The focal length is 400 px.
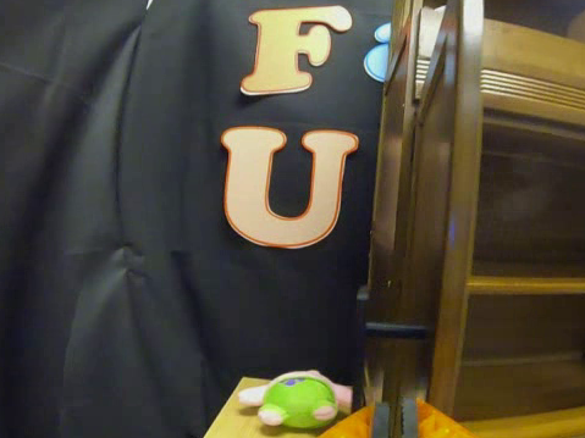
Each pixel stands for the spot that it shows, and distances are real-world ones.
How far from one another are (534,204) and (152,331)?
37.42 inches

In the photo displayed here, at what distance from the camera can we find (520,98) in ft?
1.27

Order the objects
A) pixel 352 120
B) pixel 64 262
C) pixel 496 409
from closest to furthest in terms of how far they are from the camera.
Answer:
pixel 496 409, pixel 64 262, pixel 352 120

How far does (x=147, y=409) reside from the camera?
2.726 feet

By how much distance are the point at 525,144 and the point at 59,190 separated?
89.1cm

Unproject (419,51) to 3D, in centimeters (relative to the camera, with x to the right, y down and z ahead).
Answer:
(14.0, -23.0, 40.9)

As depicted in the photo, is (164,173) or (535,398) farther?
(164,173)

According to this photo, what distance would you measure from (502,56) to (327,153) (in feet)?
1.69

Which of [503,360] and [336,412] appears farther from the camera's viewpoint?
[503,360]

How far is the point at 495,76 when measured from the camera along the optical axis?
39.2 centimetres

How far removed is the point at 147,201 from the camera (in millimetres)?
902

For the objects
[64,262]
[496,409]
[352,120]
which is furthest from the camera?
[352,120]

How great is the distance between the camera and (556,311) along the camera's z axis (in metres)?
0.73

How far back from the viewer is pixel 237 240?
0.93 m

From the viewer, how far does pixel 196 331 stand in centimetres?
97.2

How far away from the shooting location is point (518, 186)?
2.300 feet

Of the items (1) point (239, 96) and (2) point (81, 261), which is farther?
(1) point (239, 96)

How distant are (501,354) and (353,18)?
1.04 metres

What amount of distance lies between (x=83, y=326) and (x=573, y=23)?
1377mm

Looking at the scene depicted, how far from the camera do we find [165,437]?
33.43 inches

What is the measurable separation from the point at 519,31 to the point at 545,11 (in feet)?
1.83

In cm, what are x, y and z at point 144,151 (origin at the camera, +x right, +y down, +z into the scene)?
(-36.7, -18.0, 89.5)

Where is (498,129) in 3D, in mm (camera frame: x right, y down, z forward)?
(257, -134, 436)
